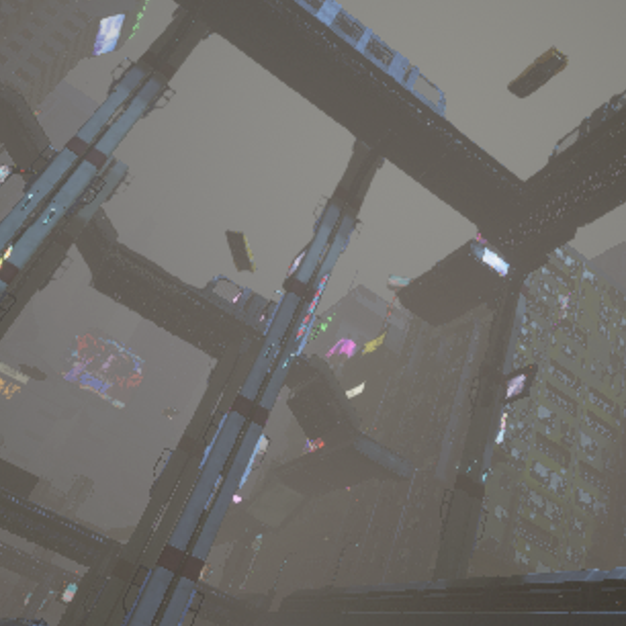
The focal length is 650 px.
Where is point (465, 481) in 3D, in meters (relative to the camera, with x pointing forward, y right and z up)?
(42.82, 10.24, -11.30)

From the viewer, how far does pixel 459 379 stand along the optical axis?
6529cm

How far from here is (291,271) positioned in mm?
47141

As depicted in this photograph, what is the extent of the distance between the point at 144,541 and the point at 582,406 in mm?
47077

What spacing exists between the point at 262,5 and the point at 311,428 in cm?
3220

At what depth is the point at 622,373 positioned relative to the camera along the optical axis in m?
71.7

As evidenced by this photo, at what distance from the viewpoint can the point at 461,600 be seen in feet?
106

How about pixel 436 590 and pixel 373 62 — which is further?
pixel 373 62

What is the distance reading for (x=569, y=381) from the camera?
69.6 meters

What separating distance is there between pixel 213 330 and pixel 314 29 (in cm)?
2365

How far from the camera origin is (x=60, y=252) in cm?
4742

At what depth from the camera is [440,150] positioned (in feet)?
154

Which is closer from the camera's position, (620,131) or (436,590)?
(436,590)

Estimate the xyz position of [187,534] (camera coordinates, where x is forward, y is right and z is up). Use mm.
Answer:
(33500, -6345, -11401)

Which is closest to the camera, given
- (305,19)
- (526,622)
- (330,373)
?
(526,622)

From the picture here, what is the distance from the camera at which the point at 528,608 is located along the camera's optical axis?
28182mm

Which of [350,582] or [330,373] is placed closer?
[330,373]

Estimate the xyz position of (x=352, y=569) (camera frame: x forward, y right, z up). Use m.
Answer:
(65.19, 4.18, -26.00)

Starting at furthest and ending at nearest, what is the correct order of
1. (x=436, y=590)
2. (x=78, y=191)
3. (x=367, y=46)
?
(x=367, y=46) > (x=78, y=191) > (x=436, y=590)

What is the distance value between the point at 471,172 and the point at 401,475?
25.7 m

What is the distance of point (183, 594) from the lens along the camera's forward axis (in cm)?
3233

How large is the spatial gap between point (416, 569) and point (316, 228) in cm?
3059

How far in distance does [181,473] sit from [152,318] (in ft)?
45.2
